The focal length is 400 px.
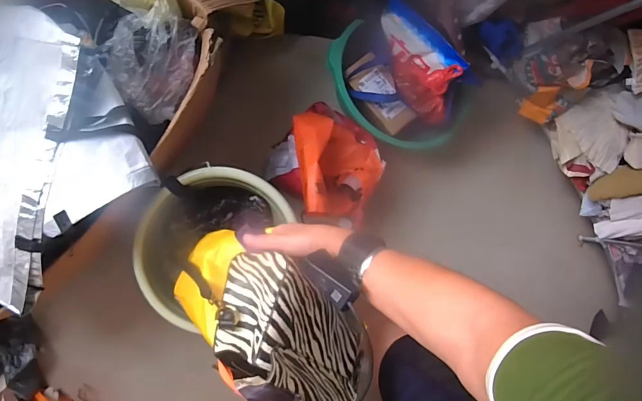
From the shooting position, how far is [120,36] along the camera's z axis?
56.8cm

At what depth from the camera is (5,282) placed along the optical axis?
49.3 cm

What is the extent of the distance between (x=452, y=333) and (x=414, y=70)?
29.51 inches

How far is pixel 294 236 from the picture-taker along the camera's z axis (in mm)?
482

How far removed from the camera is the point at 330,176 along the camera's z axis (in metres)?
1.021

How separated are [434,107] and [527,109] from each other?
40.8 cm

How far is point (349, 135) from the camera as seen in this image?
3.288 feet

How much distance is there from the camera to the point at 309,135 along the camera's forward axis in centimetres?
90.3

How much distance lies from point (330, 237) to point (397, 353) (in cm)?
30.0

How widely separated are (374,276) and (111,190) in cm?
38.1

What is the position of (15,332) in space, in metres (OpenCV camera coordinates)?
(-0.918, 0.383, 0.890)

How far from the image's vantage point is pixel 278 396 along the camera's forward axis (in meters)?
0.397

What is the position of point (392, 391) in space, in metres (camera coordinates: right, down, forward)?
(0.129, 0.303, 0.590)

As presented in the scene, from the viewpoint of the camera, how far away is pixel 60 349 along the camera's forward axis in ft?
3.161

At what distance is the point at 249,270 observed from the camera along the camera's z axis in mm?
484

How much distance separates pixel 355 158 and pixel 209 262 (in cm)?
56.3

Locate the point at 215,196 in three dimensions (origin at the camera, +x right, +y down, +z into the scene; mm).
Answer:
(-226, -11, 833)
